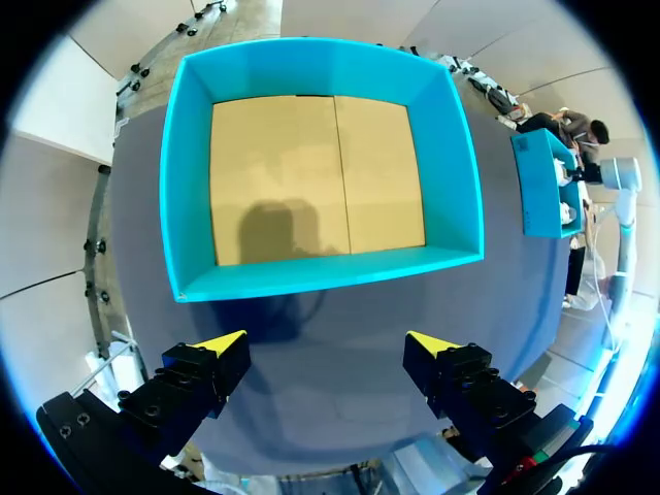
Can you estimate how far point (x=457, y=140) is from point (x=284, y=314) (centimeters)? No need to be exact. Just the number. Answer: 38
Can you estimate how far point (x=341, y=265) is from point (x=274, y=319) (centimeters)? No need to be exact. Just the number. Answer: 16
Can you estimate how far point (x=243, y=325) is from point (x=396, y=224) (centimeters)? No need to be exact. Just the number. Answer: 31
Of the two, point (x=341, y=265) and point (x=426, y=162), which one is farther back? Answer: point (x=426, y=162)
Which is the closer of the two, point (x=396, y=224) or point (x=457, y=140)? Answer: point (x=457, y=140)
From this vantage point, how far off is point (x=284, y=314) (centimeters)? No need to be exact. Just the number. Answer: 34
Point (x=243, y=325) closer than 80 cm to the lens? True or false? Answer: True
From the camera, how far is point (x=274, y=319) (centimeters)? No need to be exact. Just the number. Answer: 34
